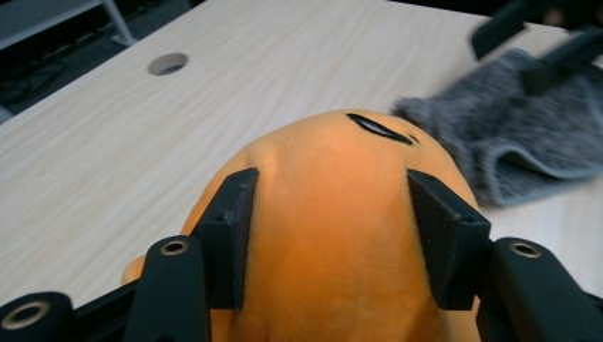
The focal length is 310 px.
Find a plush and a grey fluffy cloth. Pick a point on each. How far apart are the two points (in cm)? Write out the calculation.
Plush: at (337, 281), depth ~ 8.5 cm
Grey fluffy cloth: at (522, 141), depth ~ 21.7 cm
Difference in the image plane ~ 15.5 cm
Depth difference = 21.7 - 8.5 = 13.2 cm
Total distance = sqrt(difference in the image plane**2 + depth difference**2) = sqrt(15.5**2 + 13.2**2) = 20.4 cm
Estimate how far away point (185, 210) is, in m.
0.236
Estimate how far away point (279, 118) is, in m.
0.292
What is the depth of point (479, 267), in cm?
7.4
